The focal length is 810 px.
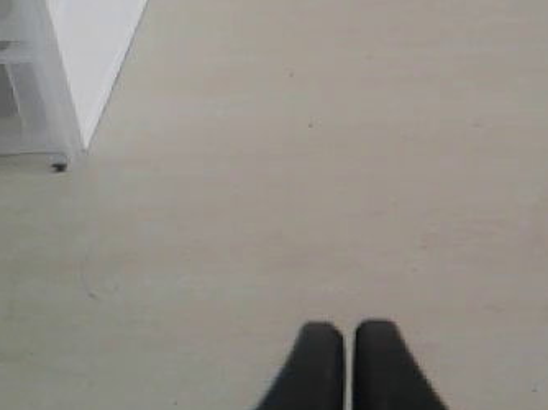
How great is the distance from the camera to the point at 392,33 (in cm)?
58.6

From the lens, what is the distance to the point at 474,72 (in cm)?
53.1

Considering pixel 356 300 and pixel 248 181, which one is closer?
pixel 356 300

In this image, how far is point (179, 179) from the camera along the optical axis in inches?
18.31

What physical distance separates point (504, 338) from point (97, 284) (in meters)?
0.193

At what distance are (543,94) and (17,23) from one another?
0.313 m

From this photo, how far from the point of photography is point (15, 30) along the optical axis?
442 mm

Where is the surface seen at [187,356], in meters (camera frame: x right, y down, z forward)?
(-0.037, 0.065, 0.360)

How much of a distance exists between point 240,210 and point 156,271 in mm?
58

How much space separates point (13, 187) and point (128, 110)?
9.3cm

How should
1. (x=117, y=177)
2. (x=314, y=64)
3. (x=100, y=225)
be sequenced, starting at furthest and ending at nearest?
(x=314, y=64) → (x=117, y=177) → (x=100, y=225)

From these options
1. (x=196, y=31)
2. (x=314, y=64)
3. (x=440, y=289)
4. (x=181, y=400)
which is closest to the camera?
(x=181, y=400)

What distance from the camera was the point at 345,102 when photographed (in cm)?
51.5

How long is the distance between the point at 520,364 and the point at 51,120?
0.291 meters

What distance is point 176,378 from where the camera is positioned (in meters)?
0.351

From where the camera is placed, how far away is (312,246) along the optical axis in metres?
0.407

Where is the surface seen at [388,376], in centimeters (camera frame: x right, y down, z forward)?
(1.4, 2.1, 9.8)

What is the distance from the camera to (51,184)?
47.2 cm

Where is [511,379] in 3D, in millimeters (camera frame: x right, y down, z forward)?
(98, 72, 330)

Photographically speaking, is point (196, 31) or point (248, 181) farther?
point (196, 31)

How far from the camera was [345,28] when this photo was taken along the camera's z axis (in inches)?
23.61

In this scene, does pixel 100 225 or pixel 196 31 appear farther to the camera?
pixel 196 31

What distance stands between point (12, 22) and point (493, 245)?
0.275m
